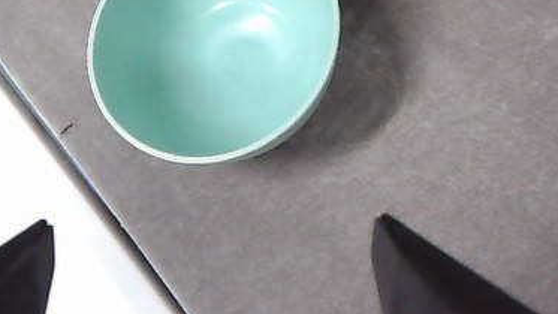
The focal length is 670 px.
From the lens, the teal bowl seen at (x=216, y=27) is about 35.8 cm away.
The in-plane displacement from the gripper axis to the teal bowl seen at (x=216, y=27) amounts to 0.2 cm to the right and 3.3 cm down.
